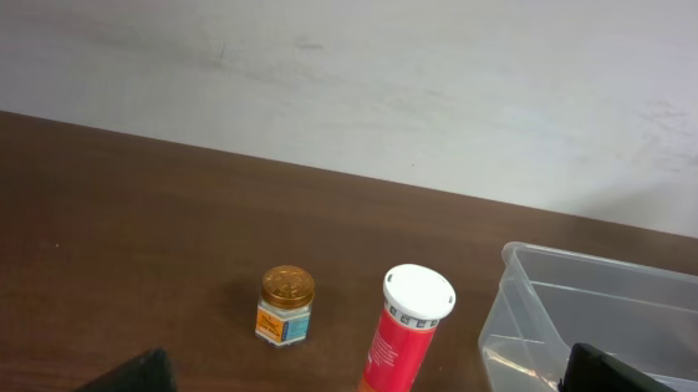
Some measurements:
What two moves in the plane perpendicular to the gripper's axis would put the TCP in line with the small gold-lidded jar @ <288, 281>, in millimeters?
Left by 62 mm / down by 98 mm.

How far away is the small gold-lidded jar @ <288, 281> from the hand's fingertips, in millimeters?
214 mm.

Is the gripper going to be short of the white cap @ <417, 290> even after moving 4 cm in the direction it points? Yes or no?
Yes.

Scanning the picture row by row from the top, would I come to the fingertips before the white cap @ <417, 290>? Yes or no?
No.

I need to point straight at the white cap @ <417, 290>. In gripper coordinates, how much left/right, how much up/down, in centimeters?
Right by 2.1 cm / down by 3.4 cm.

